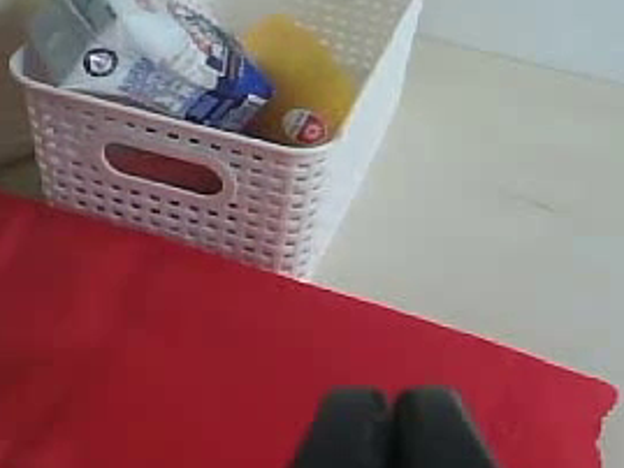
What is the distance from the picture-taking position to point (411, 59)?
688mm

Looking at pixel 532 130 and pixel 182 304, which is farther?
pixel 532 130

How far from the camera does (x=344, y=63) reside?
66.5 centimetres

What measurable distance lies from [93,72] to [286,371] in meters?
0.15

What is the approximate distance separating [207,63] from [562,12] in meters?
0.26

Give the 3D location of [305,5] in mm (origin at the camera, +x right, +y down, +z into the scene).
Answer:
(-4, -133, 658)

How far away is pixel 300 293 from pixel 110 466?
0.11m

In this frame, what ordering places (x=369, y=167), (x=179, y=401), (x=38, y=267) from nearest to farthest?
1. (x=179, y=401)
2. (x=38, y=267)
3. (x=369, y=167)

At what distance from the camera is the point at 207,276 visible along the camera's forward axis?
0.51m

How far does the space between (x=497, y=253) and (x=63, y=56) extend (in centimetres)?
22.4

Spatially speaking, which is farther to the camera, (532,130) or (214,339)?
(532,130)

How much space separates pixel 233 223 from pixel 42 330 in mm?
89

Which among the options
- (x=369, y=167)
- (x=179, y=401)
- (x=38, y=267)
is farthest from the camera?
(x=369, y=167)

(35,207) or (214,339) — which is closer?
(214,339)

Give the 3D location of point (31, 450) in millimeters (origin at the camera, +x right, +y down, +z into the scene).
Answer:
(-104, 80, 443)

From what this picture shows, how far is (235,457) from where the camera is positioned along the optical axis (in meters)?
0.45

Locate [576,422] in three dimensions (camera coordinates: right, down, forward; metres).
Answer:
(0.106, 0.076, 0.461)

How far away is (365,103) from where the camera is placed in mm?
510

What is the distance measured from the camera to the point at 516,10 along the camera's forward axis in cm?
68.1

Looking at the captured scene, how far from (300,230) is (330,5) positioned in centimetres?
20.1

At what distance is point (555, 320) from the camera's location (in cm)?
52.4

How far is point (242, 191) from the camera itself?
48.4 centimetres

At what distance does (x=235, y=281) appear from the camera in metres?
0.51
